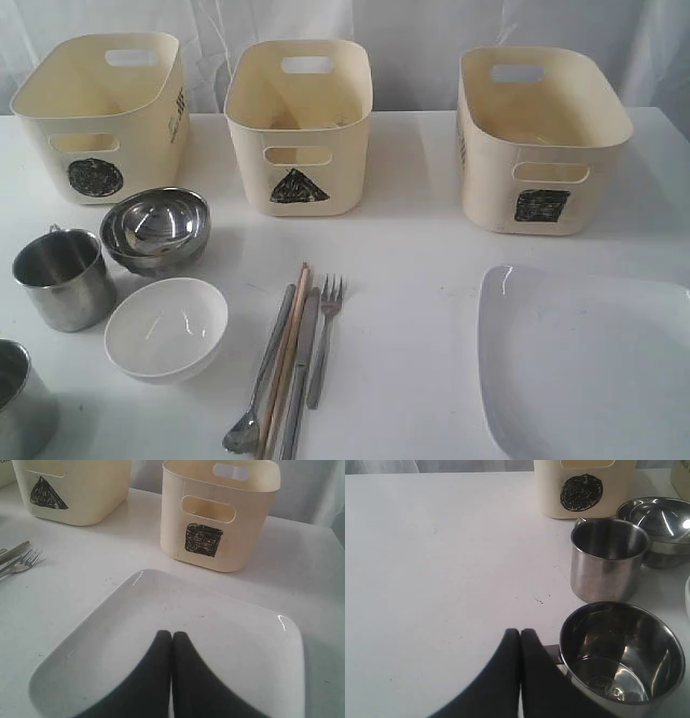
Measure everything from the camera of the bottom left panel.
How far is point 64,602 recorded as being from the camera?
37.5 cm

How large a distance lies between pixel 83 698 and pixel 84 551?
0.288 metres

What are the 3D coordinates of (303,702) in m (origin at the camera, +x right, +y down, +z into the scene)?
(0.136, 0.129, 0.276)

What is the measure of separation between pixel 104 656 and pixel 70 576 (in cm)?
17.0

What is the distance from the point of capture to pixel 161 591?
410 mm

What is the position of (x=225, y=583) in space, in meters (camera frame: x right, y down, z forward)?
(0.090, 0.010, 0.446)

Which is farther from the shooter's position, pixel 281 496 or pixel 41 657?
pixel 281 496

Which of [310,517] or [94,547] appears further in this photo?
[310,517]

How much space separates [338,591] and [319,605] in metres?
0.066

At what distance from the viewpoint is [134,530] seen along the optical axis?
0.572 meters

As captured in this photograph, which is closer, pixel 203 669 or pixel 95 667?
pixel 203 669

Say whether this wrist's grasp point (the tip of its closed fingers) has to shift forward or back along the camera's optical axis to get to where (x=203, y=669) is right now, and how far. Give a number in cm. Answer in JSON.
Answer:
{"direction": "back", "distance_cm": 3.8}

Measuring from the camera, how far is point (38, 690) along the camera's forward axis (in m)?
0.266

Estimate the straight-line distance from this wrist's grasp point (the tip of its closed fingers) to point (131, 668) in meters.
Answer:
0.196

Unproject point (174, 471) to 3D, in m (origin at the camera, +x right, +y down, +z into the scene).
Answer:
(0.005, -0.185, 0.468)

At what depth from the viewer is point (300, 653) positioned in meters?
0.329

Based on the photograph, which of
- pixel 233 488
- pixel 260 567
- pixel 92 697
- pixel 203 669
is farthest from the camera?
pixel 260 567

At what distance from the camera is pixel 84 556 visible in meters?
0.474

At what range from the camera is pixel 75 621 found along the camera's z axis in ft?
1.144

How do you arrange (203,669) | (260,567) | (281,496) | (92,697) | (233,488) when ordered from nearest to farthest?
(203,669)
(92,697)
(233,488)
(260,567)
(281,496)

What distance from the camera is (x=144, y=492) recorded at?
2.536 ft

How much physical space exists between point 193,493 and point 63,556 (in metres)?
0.250

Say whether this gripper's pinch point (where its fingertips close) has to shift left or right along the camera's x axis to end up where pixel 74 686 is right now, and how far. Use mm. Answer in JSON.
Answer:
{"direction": "left", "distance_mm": 99}

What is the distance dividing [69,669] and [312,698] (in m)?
0.265

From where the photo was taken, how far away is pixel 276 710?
0.898 ft

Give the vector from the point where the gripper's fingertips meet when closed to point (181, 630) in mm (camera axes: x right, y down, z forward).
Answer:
(13, 38, 228)

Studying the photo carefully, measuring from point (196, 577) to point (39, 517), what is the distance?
0.369 meters
